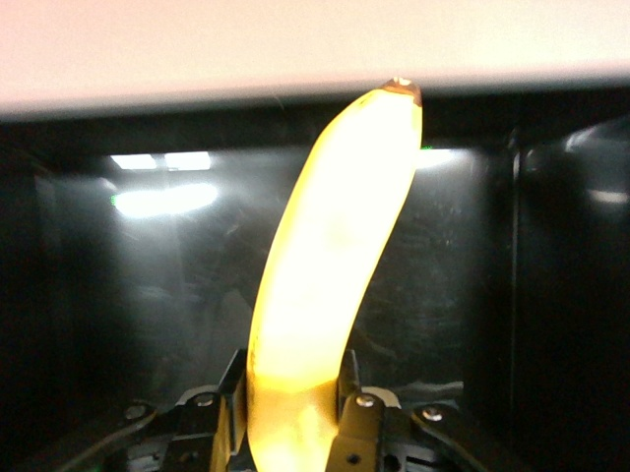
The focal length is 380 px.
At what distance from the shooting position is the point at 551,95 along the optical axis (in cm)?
17.2

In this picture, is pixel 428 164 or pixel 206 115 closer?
pixel 206 115

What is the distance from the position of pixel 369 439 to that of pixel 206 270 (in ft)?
0.58

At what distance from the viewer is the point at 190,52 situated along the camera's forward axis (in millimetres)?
231

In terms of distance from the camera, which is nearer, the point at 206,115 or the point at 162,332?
the point at 206,115

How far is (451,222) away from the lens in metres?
0.23

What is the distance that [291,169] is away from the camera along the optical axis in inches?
9.25

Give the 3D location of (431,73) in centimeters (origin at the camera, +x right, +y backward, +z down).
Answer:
(6.7, -22.5, -9.9)

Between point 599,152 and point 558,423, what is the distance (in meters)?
0.15

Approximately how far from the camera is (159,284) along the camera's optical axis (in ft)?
0.83

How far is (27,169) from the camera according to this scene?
0.23 meters

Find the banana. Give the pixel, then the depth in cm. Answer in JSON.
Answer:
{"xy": [331, 265], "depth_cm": 12.2}

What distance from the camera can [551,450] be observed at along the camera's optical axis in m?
0.21

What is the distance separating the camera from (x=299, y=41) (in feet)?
0.74

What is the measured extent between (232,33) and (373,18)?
0.09 m

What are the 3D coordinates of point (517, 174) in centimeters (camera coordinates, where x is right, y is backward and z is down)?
(11.8, -22.4, -3.9)
